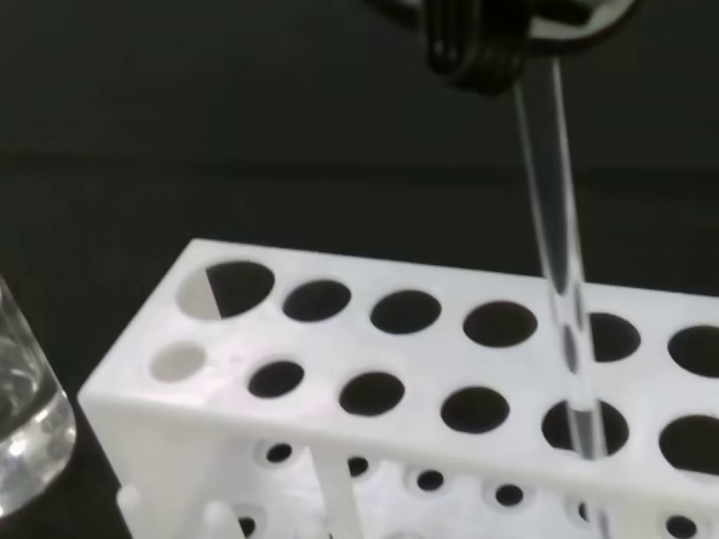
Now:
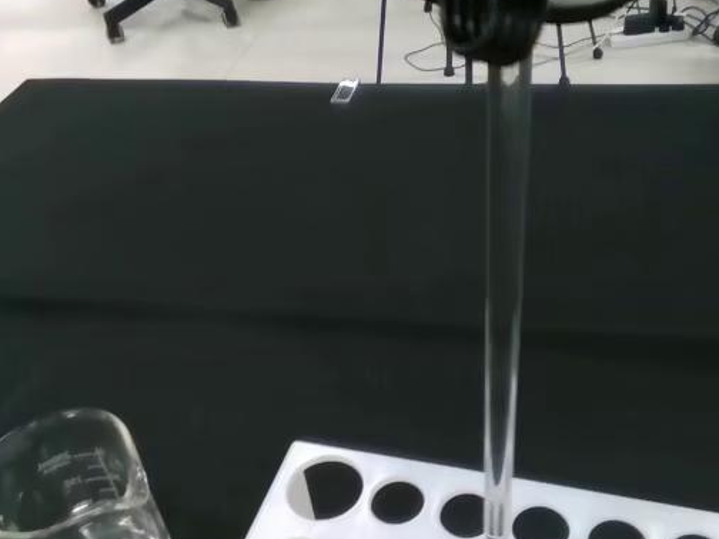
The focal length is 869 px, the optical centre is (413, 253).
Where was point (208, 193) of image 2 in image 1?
[151, 46]
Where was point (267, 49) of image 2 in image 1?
out of view
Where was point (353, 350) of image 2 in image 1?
[302, 193]
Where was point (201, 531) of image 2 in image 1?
hidden
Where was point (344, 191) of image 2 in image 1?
[305, 40]
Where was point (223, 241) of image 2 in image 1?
[162, 91]
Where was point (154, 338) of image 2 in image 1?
[73, 187]
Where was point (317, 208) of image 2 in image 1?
[272, 57]
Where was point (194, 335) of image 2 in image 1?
[120, 183]
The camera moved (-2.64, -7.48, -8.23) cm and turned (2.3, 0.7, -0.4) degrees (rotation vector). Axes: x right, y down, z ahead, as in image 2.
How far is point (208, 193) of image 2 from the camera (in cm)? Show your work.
Match in image 1: (151, 46)
Lens distortion: small
With the camera's turn undone = (151, 46) rotated by (-2.3, -0.7, 0.4) degrees = (143, 80)
Parallax in y = 80 - 193 = -113 px
Pixels from centre = 80 - 253 = -173 px
Depth = (focal length × move down - pixels from centre × move ahead) / parallax = (869 × (-7.48) - (-173) × (-8.23)) / (-113) = (-6500.12 - 1423.79) / (-113) = -7923.91 / (-113) = 70.1 cm
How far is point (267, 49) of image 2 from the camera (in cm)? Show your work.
Match in image 1: out of view, so can't triangulate
Depth by eye ≈ 276.8 cm
